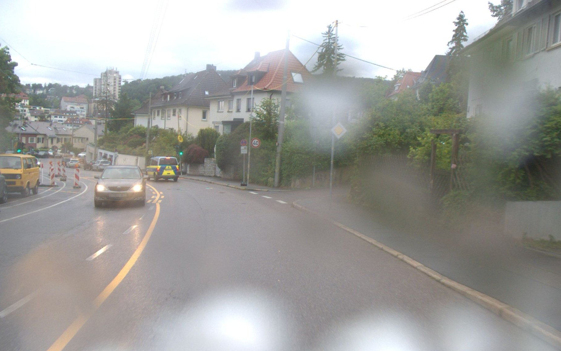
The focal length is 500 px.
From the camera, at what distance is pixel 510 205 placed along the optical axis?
1033 centimetres

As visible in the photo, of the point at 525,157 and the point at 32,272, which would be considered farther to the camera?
the point at 525,157

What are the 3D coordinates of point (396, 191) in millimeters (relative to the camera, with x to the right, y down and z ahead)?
(3848, 504, 16353)

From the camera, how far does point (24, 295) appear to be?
233 inches

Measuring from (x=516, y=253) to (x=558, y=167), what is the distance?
108 inches

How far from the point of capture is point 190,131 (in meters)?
69.8

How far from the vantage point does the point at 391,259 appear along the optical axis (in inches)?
330

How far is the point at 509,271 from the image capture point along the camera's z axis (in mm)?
7308

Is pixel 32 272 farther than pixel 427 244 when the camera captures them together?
No

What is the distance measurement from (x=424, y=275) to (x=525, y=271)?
4.94ft

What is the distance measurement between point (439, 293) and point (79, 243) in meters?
6.86

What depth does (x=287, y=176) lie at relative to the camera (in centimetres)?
3070

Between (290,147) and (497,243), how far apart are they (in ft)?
67.6

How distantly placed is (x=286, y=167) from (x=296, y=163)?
148cm

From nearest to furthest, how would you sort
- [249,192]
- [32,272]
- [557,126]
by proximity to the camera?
[32,272], [557,126], [249,192]

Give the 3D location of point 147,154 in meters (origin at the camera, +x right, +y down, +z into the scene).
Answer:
(-17.02, -2.60, 63.60)

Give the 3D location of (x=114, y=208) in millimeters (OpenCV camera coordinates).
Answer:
(-6030, 1158, 18036)

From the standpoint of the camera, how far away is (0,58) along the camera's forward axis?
3944 cm

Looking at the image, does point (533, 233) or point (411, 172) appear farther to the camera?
point (411, 172)

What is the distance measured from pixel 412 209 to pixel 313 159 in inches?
565

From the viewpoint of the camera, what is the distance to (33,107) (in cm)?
4337

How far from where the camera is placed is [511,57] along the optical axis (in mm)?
23108

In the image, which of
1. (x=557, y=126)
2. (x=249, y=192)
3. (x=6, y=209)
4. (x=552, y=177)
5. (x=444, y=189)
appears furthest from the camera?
(x=249, y=192)
